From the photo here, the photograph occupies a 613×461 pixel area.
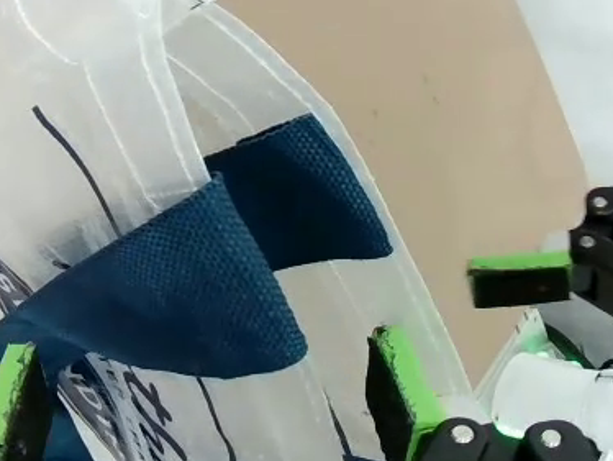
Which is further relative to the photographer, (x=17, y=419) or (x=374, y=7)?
(x=374, y=7)

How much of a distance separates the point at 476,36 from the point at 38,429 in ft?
2.064

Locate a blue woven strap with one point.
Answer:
(205,281)

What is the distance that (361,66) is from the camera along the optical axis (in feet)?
1.662

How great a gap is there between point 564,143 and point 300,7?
0.463 metres

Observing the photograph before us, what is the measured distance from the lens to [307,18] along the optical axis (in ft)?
1.542

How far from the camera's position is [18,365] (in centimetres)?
11.6

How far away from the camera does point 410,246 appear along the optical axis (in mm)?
532

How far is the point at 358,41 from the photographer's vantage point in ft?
1.661

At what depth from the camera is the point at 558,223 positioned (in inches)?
28.56

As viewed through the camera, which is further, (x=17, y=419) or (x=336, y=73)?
(x=336, y=73)

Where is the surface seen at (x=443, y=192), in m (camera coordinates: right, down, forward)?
(0.134, -0.035, 0.570)

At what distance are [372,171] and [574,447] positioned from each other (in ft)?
1.381

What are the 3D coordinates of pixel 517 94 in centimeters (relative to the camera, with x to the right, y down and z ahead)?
(25.7, -15.9, 67.6)

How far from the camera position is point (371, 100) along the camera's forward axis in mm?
512

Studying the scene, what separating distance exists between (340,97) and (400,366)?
38.6 cm

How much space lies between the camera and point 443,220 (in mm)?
567
